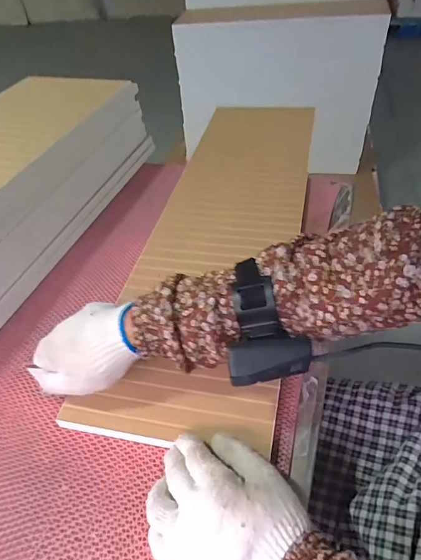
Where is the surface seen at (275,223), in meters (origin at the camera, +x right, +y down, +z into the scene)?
(0.097, -0.084, 0.603)

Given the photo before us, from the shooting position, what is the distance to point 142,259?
0.578 meters

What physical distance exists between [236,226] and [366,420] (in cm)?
31.4

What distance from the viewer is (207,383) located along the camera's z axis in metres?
0.432

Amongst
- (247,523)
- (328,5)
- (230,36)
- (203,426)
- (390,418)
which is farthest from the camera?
(230,36)

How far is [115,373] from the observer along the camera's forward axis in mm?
373

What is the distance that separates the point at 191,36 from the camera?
129.3cm

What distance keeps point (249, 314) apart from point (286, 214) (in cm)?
31.2

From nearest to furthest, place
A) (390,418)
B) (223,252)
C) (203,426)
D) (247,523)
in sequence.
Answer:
1. (247,523)
2. (203,426)
3. (390,418)
4. (223,252)

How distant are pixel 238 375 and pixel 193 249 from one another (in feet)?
0.939

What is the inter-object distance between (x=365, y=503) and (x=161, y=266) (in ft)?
1.219

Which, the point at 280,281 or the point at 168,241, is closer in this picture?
the point at 280,281

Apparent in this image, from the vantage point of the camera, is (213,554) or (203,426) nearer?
(213,554)

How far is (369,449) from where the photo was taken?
0.465 meters

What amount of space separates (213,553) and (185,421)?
124mm

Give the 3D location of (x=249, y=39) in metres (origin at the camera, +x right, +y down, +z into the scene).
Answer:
(0.116, -0.700, 1.199)

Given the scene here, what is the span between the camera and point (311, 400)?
42.5cm

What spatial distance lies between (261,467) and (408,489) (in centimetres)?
17.5

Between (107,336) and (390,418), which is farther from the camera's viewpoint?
(390,418)

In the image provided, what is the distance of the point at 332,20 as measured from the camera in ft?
3.438

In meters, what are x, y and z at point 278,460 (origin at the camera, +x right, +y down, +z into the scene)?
(0.064, 0.171, 0.380)

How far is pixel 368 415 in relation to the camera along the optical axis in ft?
1.568

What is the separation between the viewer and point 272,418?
395 millimetres
